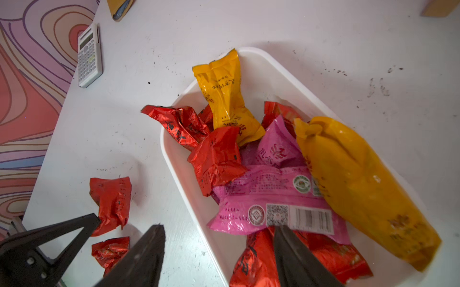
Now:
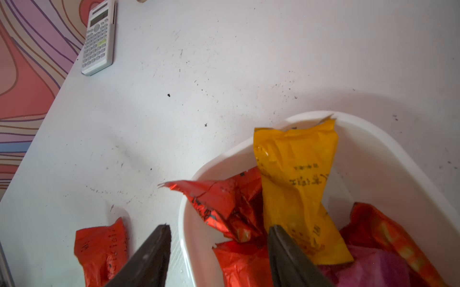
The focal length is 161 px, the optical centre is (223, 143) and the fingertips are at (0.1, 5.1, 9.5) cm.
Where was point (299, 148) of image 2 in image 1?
[218, 71]
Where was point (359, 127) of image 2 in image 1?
[253, 52]
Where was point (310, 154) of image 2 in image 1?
[224, 72]
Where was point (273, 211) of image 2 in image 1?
[215, 120]
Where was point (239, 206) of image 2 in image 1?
[198, 126]
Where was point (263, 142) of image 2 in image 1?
[199, 74]
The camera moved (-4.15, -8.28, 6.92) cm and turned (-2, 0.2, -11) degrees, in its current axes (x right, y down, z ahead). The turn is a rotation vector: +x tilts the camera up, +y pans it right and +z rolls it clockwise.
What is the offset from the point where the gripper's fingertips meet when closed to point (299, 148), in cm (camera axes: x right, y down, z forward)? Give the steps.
Same point in image 1: (218, 71)
Lens distortion: small, but non-square pixels can throw off triangulation
Depth ≈ 10.4 cm
Right of the camera = (x - centre x) · depth / focal length = (299 - 223) · 10.4 / 161 = 4.9 cm
Down from the camera = (y - centre y) · depth / focal length = (148 - 143) · 10.4 / 161 = 0.3 cm
Offset = (right, down, depth) - fingertips = (4.9, 0.3, 10.4) - (0.1, 5.1, 9.5) = (4.8, -4.8, 0.9) cm
Would the fingertips close on that exact spot? no
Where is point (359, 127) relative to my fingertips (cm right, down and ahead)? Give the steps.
Same point in image 1: (253, 52)
Lens distortion: small
Without the rotation = (253, 52) rotated by (2, -0.2, 11) degrees = (271, 52)
Disparity in x = 271 - 359 = -88 px
Pixels from centre = 271 - 223 = 48 px
Depth = (focal length · move right - pixels from centre · move ahead) / disparity = (161 · (-4.15) - 48 · 6.92) / (-88) = (-668.15 - 332.16) / (-88) = -1000.31 / (-88) = 11.4 cm
Right of the camera = (x - centre x) · depth / focal length = (359 - 223) · 11.4 / 161 = 9.6 cm
Down from the camera = (y - centre y) · depth / focal length = (127 - 143) · 11.4 / 161 = -1.1 cm
Offset = (right, down, depth) - fingertips = (9.6, -1.1, 11.4) - (0.1, 5.1, 9.5) = (9.5, -6.2, 1.9) cm
Would the fingertips close on that exact spot? no
